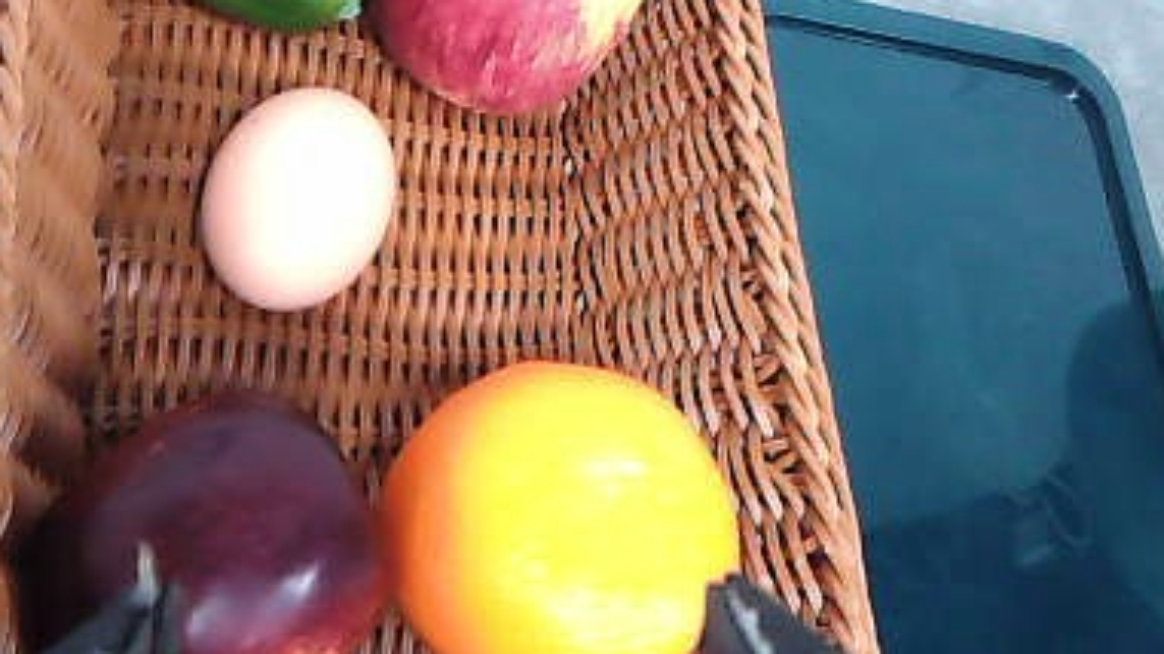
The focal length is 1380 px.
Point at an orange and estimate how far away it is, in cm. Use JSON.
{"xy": [557, 521], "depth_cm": 27.8}
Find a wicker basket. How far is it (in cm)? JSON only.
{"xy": [612, 230], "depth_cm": 37.4}
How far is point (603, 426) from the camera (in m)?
0.290
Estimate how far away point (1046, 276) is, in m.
0.454
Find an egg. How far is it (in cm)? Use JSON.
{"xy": [300, 191], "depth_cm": 31.3}
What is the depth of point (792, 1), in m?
0.457
